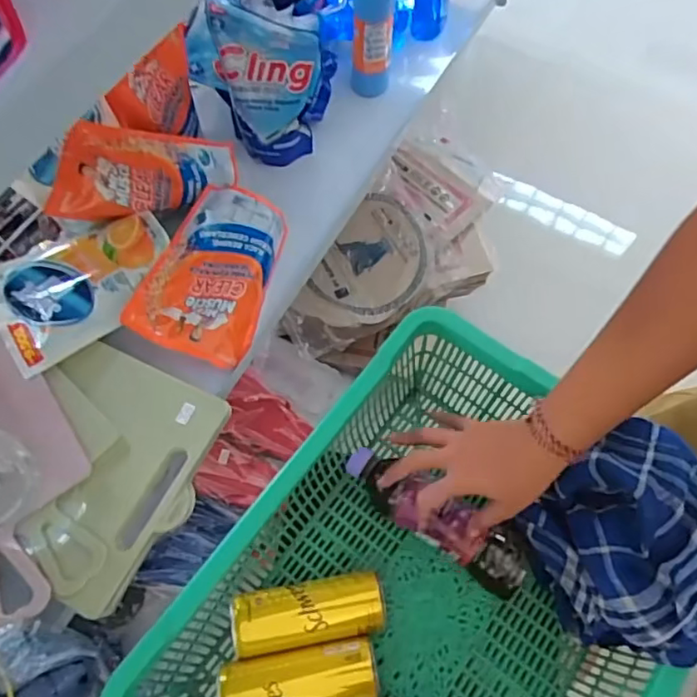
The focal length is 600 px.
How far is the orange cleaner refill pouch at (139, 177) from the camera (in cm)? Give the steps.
Endpoints: (59, 156), (234, 184)
Real span: about 19.8 cm
Span in pixels = sqrt((234 - 59)^2 + (184 - 156)^2) = 177 px
Distance from the camera = focal length * real span / span in pixels = 600 * 19.8 / 177 = 67.1 cm
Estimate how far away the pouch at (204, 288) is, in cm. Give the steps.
Endpoints: (254, 193), (175, 351)
Real span: about 19.6 cm
Span in pixels = sqrt((254 - 175)^2 + (351 - 193)^2) = 177 px
Distance from the camera = focal length * real span / span in pixels = 600 * 19.6 / 177 = 66.4 cm
